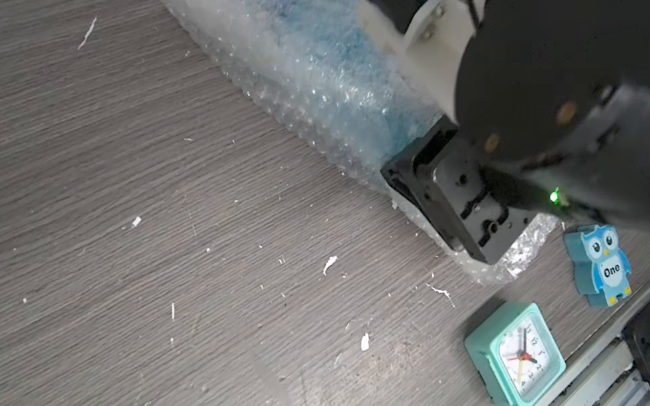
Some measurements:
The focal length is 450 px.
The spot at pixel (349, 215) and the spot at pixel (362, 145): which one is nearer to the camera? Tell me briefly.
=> The spot at pixel (362, 145) is in front.
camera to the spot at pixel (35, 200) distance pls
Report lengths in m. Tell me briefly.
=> It's about 0.254m away.
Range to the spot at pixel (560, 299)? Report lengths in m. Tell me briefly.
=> About 0.410m from the camera.
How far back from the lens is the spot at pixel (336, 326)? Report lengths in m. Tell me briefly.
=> It's about 0.317m away.
